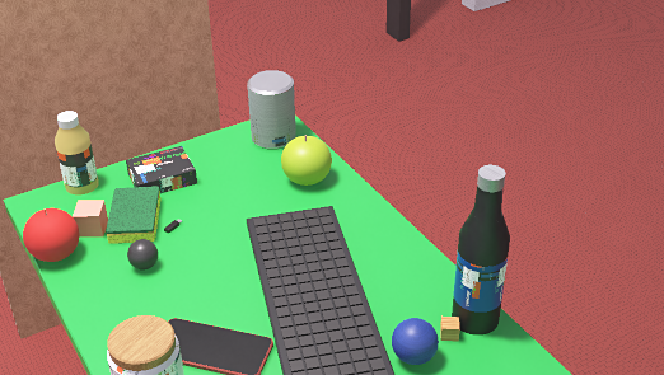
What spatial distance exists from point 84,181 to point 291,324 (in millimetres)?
448

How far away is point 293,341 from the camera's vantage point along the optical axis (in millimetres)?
1150

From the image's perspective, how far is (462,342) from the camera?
1.17m

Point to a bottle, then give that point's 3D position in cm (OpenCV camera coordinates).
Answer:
[482,257], at (17.7, 8.2, 110.3)

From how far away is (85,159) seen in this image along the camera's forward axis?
139.7cm

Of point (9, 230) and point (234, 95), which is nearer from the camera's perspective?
point (9, 230)

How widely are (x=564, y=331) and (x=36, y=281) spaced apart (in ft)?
3.74

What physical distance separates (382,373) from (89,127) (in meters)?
0.97

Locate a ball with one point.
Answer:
(415, 341)

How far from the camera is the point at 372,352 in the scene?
113.3 cm

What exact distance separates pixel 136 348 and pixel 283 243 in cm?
34.8

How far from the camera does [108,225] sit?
4.348ft

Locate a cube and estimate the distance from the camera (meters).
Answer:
(90, 218), 1.322 meters

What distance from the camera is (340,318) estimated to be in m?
1.18

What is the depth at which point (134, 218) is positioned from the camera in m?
1.34

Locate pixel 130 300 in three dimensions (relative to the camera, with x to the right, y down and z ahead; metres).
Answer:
(-0.271, 0.152, 1.235)

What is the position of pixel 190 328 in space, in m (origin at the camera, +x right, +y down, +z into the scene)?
(-0.182, 0.181, 1.181)

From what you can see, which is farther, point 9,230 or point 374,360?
point 9,230

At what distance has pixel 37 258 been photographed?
128.2 cm

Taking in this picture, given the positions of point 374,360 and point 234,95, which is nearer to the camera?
point 374,360

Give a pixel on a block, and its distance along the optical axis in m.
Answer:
(449, 328), 1.159 m
